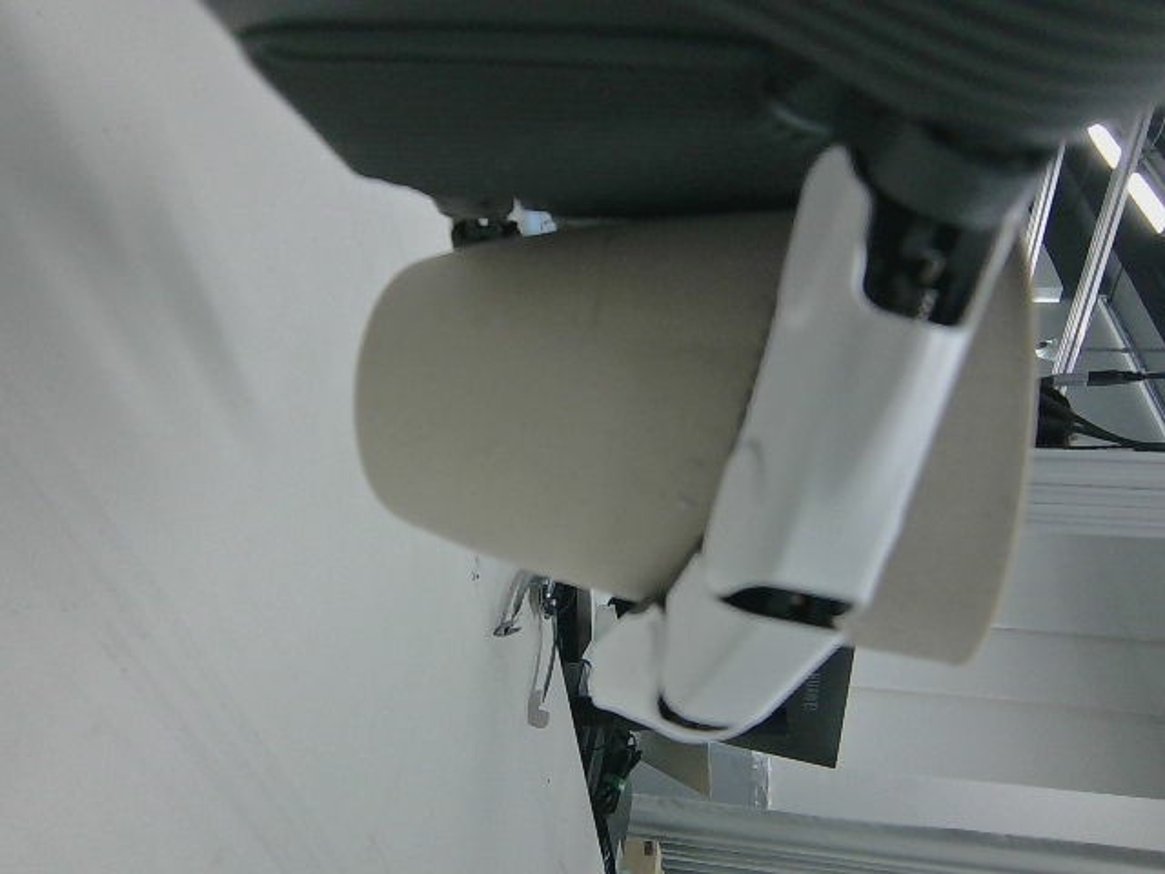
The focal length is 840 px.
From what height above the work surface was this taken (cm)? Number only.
21.2
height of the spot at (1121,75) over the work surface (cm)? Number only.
23.5
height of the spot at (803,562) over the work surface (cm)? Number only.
21.6
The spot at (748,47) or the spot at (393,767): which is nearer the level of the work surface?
spot at (393,767)
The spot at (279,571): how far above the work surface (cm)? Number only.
0.0
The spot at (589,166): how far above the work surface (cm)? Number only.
19.2
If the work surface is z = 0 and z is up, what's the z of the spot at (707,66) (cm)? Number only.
20.6
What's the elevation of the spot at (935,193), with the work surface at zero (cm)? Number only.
22.5
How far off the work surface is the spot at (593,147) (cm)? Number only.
19.4
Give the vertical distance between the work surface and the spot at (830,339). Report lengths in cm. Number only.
21.7
